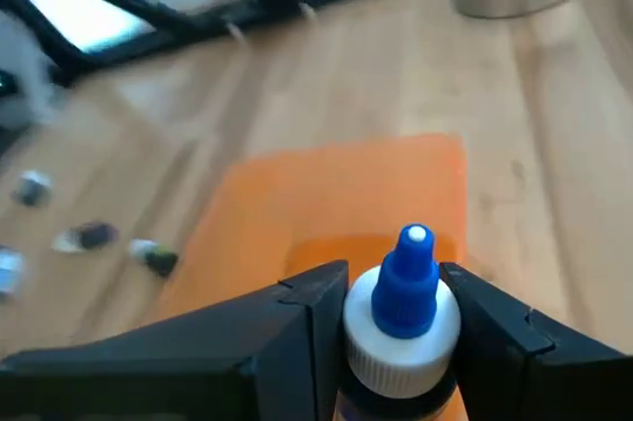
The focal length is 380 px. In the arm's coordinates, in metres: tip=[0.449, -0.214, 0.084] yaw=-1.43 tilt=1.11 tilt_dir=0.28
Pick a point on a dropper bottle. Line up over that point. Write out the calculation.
Dropper bottle: at (408, 313)
Where the gripper would land: (440, 379)
Offset right in the image: about 0.006 m, ignoring height (the point only appears left of the landing spot because of the viewpoint)
Offset up in the image: about -0.022 m, ignoring height (the point only appears above the landing spot because of the viewpoint)
Image right, in the arm's axes = (cos(yaw), sin(yaw)) = (cos(-1.43), sin(-1.43)) = (0.140, -0.990)
Image up, in the arm's axes = (-sin(yaw), cos(yaw)) = (0.990, 0.140)
Move = offset right * image right + offset up * image up = 0.006 * (0.140, -0.990) + (-0.022) * (0.990, 0.140) = (-0.021, -0.009) m
New position = tip + move = (0.449, -0.214) + (-0.021, -0.009) = (0.428, -0.223) m
Length of the move = sqrt((-0.021)^2 + (-0.009)^2) = 0.023 m
Lined up before the move (within 0.02 m)? 0.023 >= 0.02, so no
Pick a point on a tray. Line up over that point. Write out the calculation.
Tray: at (321, 211)
Where the gripper would land: (440, 379)
Offset right in the image: about -0.064 m
Offset up in the image: about 0.117 m
Image right, in the arm's axes = (cos(yaw), sin(yaw)) = (cos(-1.43), sin(-1.43)) = (0.140, -0.990)
Image up, in the arm's axes = (-sin(yaw), cos(yaw)) = (0.990, 0.140)
Move = offset right * image right + offset up * image up = -0.064 * (0.140, -0.990) + 0.117 * (0.990, 0.140) = (0.107, 0.080) m
New position = tip + move = (0.449, -0.214) + (0.107, 0.080) = (0.556, -0.134) m
Length of the move = sqrt(0.107^2 + 0.080^2) = 0.134 m
Lined up before the move (within 0.02 m)? 0.134 >= 0.02, so no
